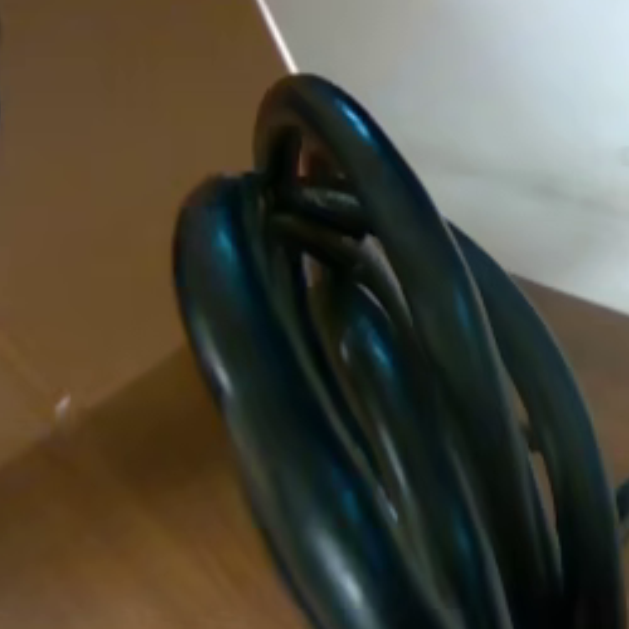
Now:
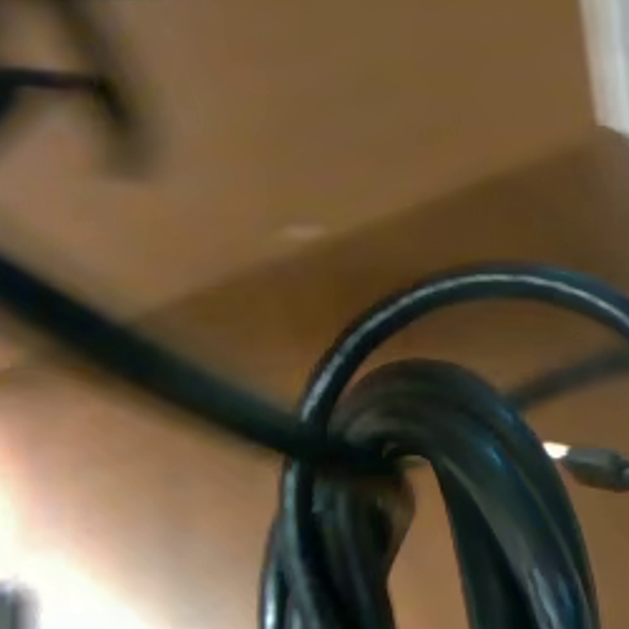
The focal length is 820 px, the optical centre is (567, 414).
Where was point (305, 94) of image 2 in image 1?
[23, 267]
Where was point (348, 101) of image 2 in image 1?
[73, 264]
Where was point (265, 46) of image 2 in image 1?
out of view
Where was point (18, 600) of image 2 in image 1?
out of view
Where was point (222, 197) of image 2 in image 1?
out of view
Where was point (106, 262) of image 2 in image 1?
out of view
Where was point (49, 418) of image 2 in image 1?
out of view
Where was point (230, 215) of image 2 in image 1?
out of view
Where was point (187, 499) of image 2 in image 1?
out of view
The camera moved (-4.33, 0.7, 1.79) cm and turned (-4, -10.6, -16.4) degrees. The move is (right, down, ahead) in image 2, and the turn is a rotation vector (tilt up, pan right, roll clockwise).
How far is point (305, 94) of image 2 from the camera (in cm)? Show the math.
Same point in image 1: (23, 267)
Lens distortion: too large to triangulate
Depth by eye: about 87.7 cm
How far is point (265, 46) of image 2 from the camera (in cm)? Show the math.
Same point in image 1: out of view, so can't triangulate
Depth by eye: about 83.2 cm
